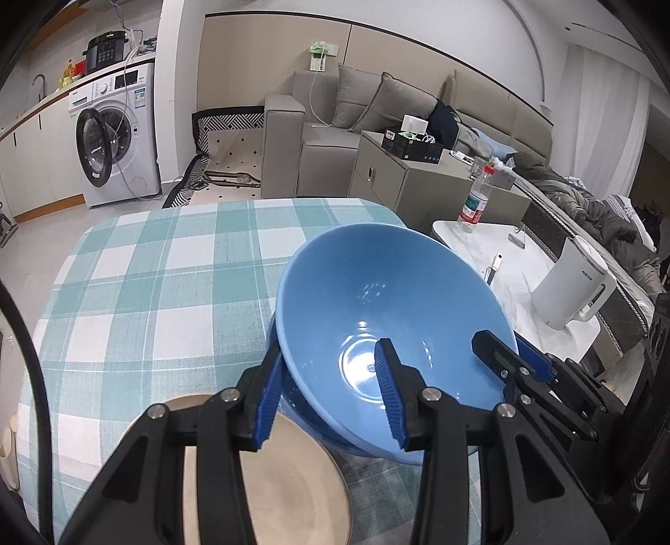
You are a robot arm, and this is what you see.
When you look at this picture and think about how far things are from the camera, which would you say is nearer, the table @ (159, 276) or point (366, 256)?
Point (366, 256).

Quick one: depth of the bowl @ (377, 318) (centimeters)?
21.0 cm.

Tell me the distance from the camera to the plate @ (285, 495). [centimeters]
15.3 cm.

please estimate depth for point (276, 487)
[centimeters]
15.8 cm.

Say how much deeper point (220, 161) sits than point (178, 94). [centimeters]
72.5 cm.

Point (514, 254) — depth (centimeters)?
71.3 cm.

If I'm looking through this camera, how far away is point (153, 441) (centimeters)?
4.8 cm.

